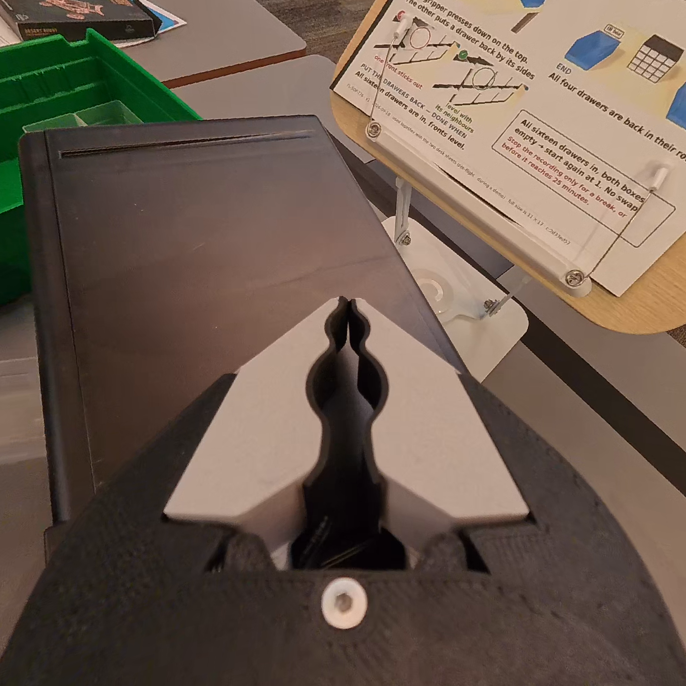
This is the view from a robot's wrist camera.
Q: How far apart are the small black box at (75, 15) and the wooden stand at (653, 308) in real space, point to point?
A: Approximately 79.6 cm
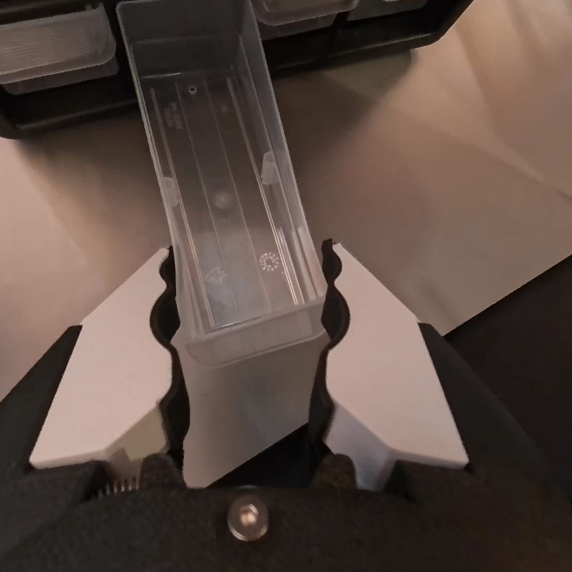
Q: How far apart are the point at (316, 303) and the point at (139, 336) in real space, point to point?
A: Approximately 8.5 cm
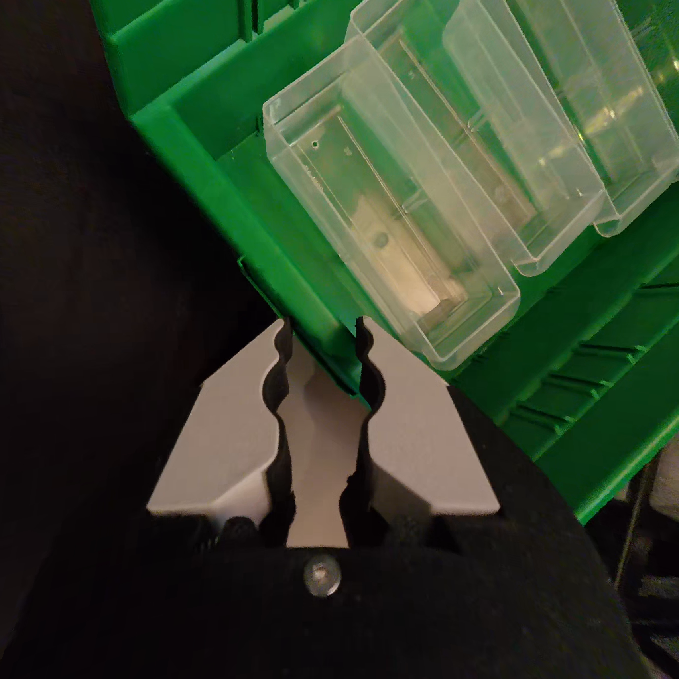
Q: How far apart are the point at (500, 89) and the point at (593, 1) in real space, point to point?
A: Approximately 5.3 cm
